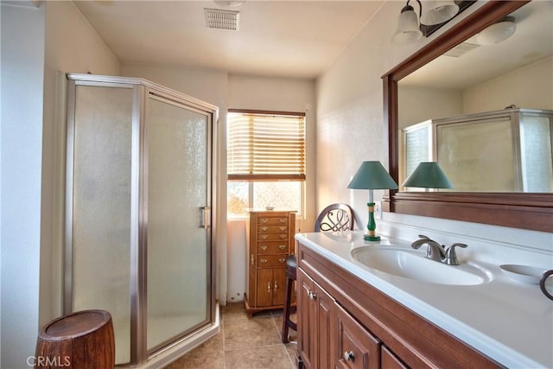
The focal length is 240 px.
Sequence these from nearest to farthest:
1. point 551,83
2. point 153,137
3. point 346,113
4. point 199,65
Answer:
point 551,83, point 153,137, point 346,113, point 199,65

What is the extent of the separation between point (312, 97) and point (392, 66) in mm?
1422

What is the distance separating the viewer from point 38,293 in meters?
1.38

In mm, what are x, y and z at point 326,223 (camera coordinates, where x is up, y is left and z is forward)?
(-367, -469, 2299)

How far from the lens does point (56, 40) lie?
1529 mm

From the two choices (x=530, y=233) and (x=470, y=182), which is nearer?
(x=530, y=233)

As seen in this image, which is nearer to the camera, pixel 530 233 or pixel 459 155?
pixel 530 233

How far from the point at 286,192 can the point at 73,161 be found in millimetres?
1989

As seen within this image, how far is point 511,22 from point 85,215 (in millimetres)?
2437

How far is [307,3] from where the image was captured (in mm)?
1683

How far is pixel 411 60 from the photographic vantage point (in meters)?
1.42

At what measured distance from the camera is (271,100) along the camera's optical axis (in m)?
2.86

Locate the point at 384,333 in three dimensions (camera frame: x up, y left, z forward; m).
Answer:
(-0.49, -0.36, 0.81)

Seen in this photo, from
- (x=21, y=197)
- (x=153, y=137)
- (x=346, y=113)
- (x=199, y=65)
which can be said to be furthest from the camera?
(x=199, y=65)

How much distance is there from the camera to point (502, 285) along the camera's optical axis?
783 mm

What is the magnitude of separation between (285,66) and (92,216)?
2.21 m

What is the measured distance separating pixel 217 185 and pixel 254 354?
152cm

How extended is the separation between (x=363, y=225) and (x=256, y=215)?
1.01 meters

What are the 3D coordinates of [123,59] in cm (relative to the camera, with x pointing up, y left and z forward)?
(128, 155, 248)

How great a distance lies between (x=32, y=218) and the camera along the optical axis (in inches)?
54.8

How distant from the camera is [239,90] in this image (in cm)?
280

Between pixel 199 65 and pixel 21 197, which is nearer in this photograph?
pixel 21 197

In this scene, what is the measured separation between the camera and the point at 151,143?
5.81 ft
